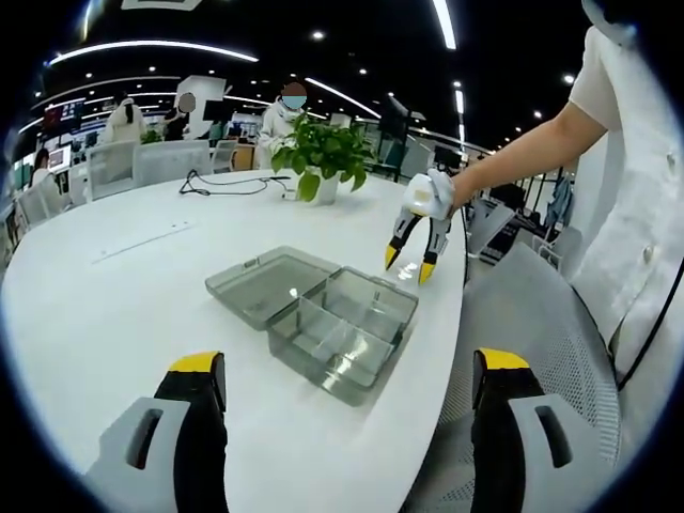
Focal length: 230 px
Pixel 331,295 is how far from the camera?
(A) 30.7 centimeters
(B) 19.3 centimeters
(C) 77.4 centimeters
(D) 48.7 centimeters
A
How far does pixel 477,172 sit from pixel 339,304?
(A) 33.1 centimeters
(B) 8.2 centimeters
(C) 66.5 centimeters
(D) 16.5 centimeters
A
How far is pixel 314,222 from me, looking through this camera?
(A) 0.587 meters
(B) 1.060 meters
A
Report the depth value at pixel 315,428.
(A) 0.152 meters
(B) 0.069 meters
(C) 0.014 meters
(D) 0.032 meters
A
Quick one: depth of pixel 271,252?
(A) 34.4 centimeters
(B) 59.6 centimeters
A
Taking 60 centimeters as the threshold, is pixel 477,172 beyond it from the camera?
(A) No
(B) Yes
A
